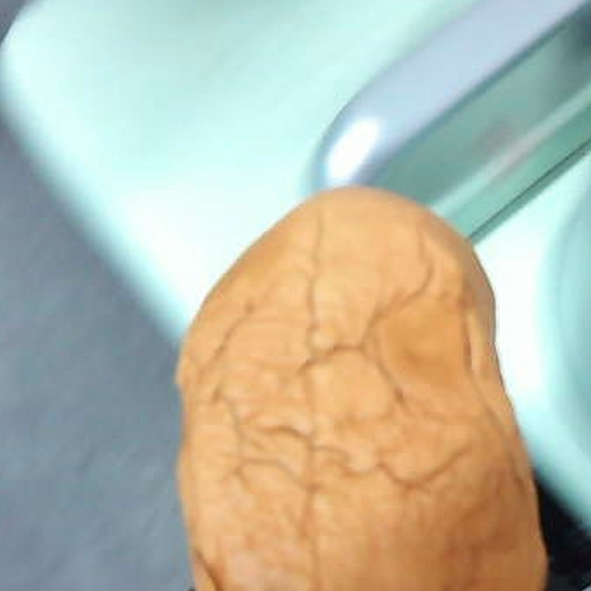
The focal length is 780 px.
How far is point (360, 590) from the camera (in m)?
0.09
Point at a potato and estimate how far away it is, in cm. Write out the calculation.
Pixel: (355, 470)
Opposite edges: (189, 531), (528, 473)
Span in pixels = √((528 − 189)² + (531 − 473)²) = 344 px
Physical span ≈ 4.6 cm
Distance = focal length × physical span ÷ span in pixels = 780 × 4.6 ÷ 344 = 10.4 cm
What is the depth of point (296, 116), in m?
0.27
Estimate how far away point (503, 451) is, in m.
0.10
